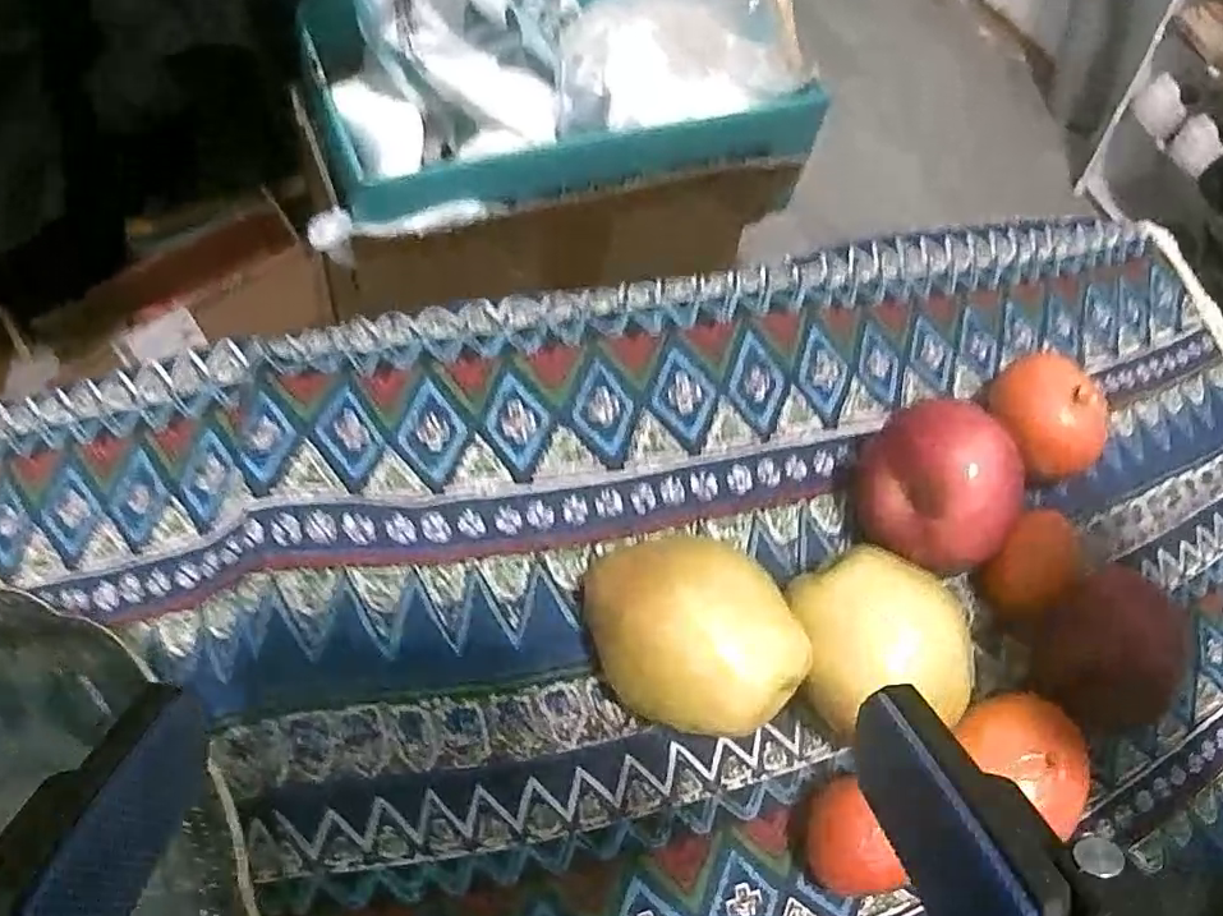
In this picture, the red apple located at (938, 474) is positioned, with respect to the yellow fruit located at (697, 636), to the right.
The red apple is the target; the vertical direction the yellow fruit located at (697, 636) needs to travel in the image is up.
